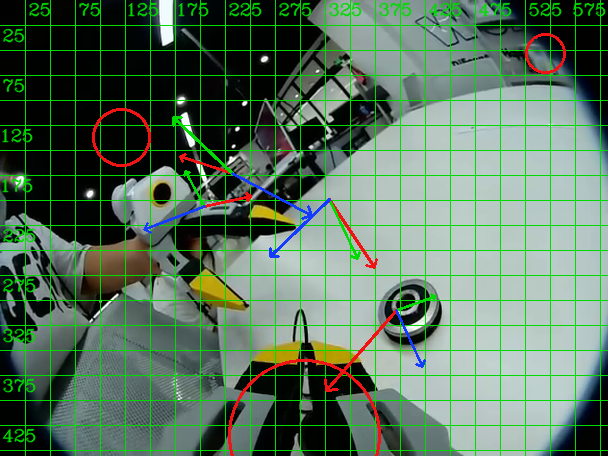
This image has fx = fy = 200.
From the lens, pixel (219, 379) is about 21 centimeters away.
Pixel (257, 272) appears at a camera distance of 38 centimeters.
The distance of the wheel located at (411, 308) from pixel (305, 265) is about 18 centimeters.
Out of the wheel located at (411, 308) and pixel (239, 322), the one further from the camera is pixel (239, 322).
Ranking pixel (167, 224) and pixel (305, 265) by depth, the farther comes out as pixel (305, 265).
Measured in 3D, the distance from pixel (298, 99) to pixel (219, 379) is 485 centimeters.
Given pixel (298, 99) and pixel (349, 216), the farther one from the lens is pixel (298, 99).
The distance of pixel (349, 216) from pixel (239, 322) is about 23 centimeters.
